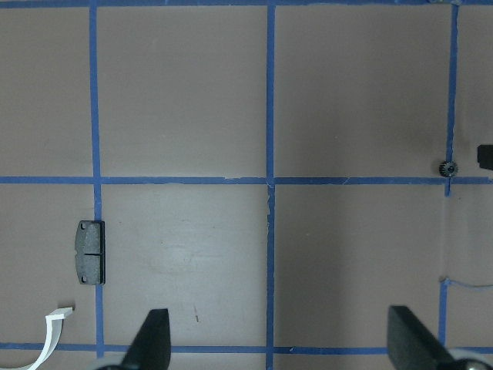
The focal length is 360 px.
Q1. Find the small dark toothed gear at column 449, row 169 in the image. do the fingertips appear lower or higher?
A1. lower

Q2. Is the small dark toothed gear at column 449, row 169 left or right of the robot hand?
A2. right

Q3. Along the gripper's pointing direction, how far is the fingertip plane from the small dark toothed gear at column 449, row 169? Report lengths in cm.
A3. 33.0

